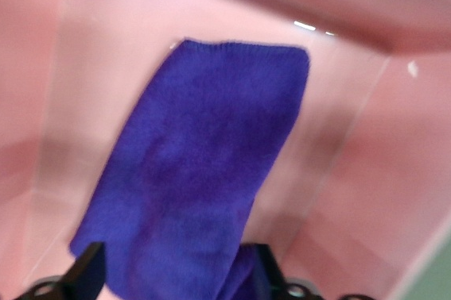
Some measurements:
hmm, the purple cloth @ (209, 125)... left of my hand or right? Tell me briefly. In the photo, the purple cloth @ (209, 125) is found to the right of the gripper.
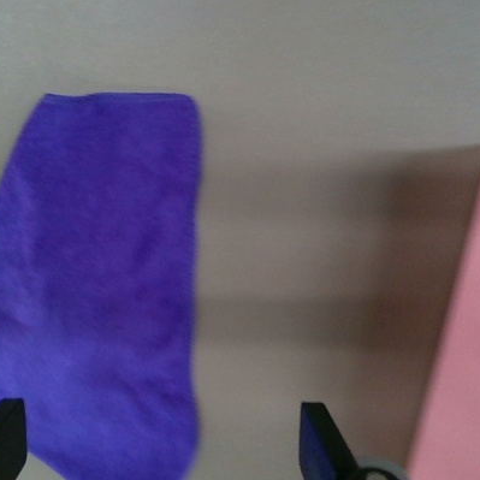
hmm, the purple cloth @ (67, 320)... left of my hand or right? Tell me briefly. In the photo, the purple cloth @ (67, 320) is found to the left of the gripper.
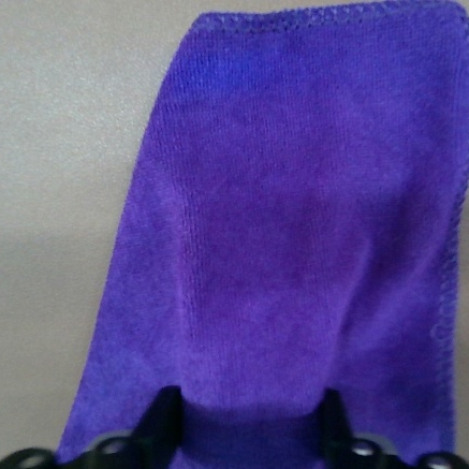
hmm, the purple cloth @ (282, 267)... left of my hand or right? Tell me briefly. In the photo, the purple cloth @ (282, 267) is found to the right of the gripper.
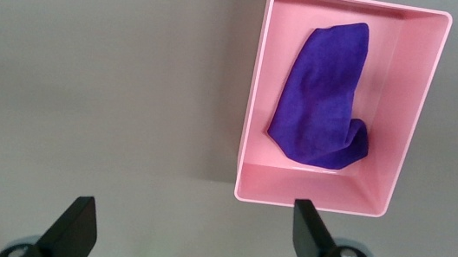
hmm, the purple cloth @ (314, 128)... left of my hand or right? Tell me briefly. In the photo, the purple cloth @ (314, 128) is found to the right of the gripper.
